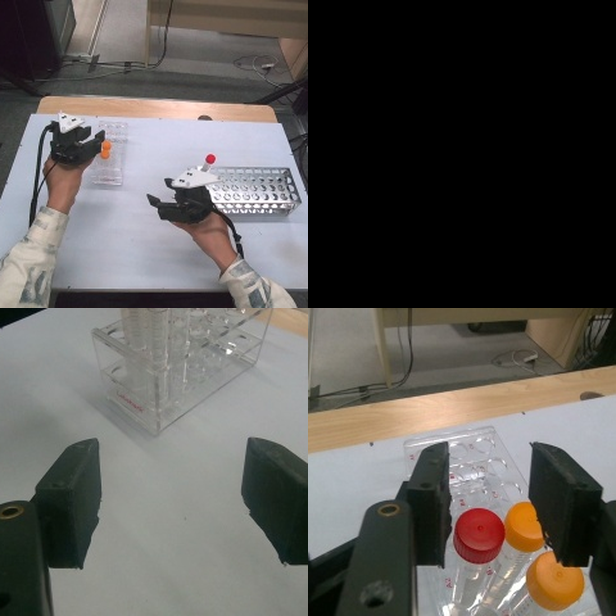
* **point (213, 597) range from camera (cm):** 17.6
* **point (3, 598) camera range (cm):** 5.0
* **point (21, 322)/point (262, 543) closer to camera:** point (262, 543)
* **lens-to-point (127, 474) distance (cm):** 23.4
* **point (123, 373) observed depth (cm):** 23.5
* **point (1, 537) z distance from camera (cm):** 6.2
